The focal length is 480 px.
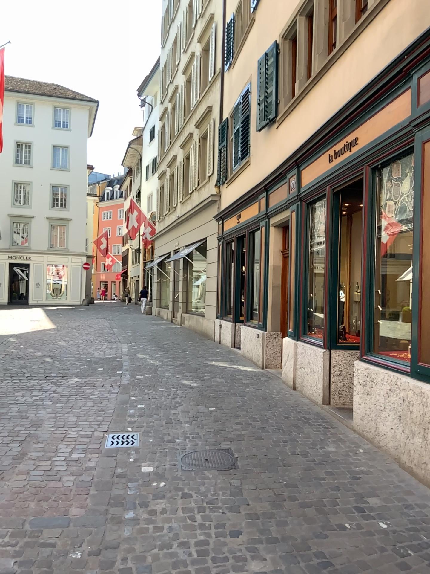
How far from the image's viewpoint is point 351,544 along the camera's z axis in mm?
2861

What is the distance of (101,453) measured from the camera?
4.29 m

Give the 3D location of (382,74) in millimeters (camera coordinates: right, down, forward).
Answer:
(1571, -1985, 4484)

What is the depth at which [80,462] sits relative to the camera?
4.05 meters

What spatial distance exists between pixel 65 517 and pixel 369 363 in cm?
308

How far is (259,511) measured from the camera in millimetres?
3260

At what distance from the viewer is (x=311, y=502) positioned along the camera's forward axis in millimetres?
3398

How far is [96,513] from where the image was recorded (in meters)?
3.19

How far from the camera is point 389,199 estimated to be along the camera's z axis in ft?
15.7

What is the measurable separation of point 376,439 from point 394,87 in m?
3.32

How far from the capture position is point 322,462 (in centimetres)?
416

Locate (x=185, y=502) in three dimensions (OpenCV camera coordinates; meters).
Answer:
(-0.21, 1.53, 3.37)

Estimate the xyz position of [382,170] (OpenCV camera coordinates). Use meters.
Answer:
(1.69, -1.16, 4.82)

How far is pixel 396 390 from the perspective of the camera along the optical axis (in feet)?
14.0
